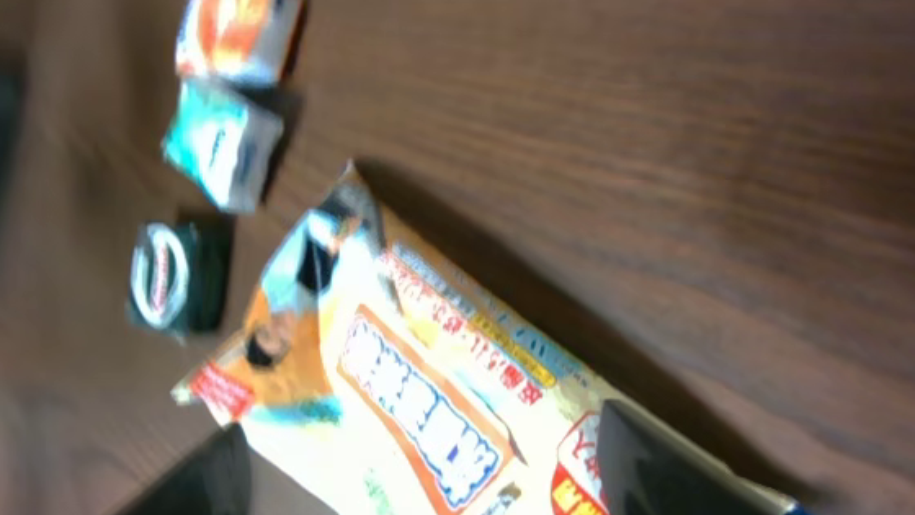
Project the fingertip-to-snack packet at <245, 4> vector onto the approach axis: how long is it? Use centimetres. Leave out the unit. 24
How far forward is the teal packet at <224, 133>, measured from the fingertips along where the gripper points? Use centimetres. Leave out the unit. 21
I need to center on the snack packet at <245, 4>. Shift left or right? left
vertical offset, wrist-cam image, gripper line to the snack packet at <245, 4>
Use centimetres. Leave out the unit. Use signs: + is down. -8
